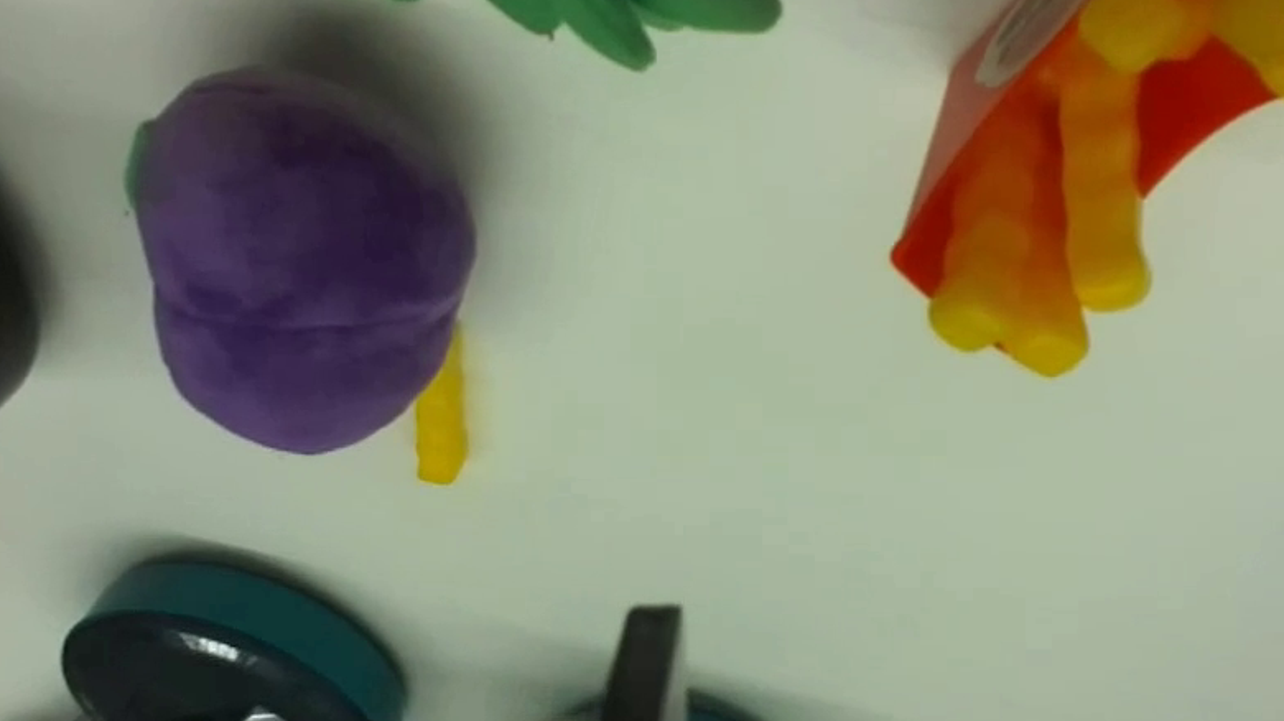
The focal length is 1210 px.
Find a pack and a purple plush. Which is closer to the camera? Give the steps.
Pack: pixel (1192, 112), depth ≈ 19.0 cm
Purple plush: pixel (303, 257), depth ≈ 23.6 cm
Comparison: 19.0 < 23.6
Answer: pack
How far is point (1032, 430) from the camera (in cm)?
30.7
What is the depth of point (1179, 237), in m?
0.26
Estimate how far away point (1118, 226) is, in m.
0.19
